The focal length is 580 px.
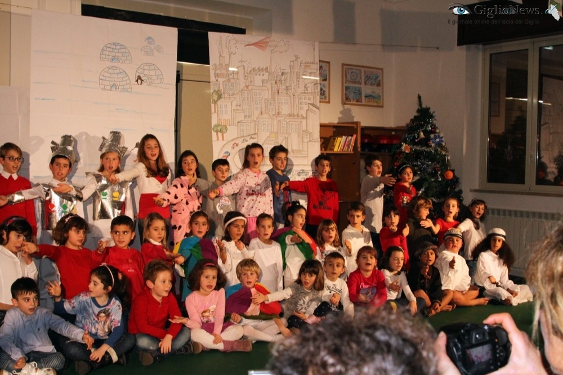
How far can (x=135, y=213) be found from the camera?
5.48 meters

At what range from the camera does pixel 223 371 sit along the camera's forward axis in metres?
3.84

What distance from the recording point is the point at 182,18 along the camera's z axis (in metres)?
6.90

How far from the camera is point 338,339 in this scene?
0.79m

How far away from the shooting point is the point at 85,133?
17.0ft

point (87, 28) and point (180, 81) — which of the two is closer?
point (87, 28)

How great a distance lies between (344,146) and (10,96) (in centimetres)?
399

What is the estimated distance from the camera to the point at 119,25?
17.8 ft

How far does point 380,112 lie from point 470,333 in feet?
25.6

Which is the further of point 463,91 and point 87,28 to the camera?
point 463,91

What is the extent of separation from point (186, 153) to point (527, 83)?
4.69 m

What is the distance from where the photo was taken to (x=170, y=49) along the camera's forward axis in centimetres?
567

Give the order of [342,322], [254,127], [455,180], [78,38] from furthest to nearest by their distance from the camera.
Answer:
[455,180]
[254,127]
[78,38]
[342,322]

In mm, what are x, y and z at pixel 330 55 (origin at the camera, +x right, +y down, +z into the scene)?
(679, -1818, 7938)

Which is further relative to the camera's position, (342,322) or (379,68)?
(379,68)

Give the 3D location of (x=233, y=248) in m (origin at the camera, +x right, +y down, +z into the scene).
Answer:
(-0.42, 0.53, 5.08)

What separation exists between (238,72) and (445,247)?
2.84 meters

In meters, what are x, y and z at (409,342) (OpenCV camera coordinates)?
(0.18, 0.21, 0.80)

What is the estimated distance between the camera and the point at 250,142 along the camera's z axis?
6117mm

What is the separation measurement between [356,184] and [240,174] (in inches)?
89.9

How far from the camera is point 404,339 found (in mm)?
799

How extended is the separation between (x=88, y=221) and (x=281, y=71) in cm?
262

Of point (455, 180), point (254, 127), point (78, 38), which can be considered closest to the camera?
point (78, 38)
